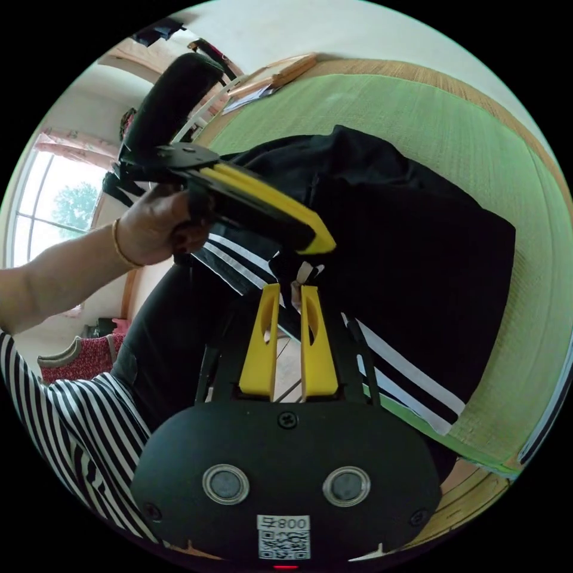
The camera sees the spot at (219, 236) at a depth of 24.4 cm.
The estimated depth of the spot at (376, 418) from the camera is 4.3 cm.
From where the picture was taken, the spot at (344, 375) is about 6.4 cm away.
From the viewpoint of this photo, the spot at (415, 345) is 12.4 cm away.
Between the spot at (199, 322) and the spot at (271, 292), the one lying at greater depth is the spot at (199, 322).
The image puts the spot at (190, 308) at a depth of 26.7 cm.
